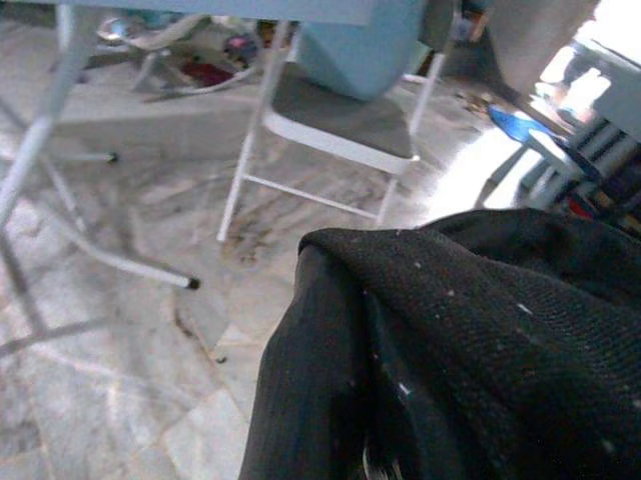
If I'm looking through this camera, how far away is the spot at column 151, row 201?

42.8 inches or so.

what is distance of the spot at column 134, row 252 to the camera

About 37.9 inches.

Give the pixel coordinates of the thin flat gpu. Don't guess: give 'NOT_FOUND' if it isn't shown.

NOT_FOUND

